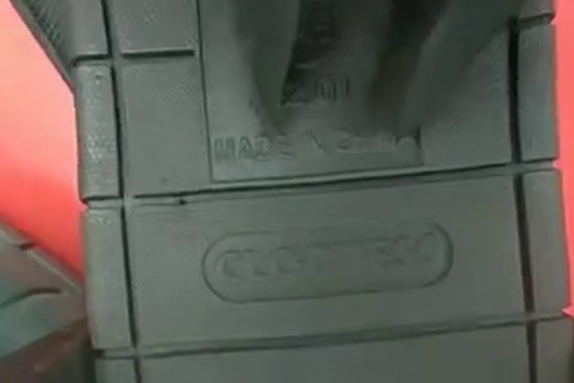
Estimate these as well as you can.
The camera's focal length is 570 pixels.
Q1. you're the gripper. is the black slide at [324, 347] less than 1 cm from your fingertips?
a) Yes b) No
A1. b

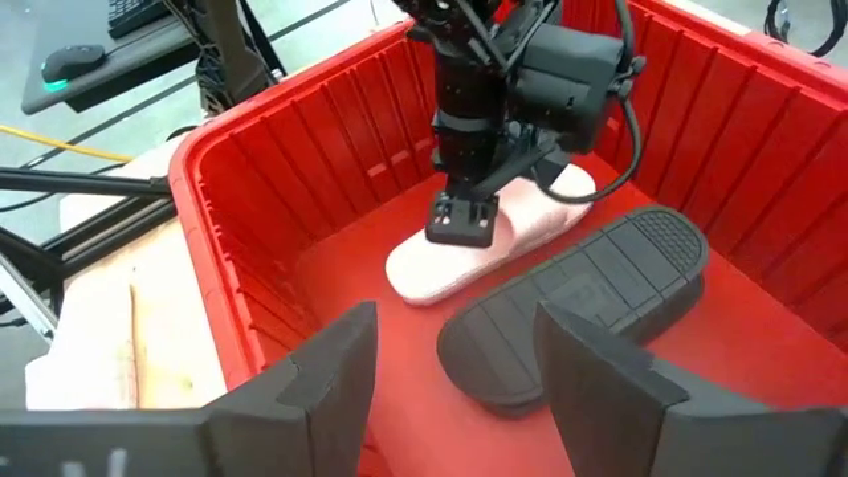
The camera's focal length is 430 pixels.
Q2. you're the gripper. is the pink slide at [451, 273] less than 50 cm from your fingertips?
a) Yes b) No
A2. a

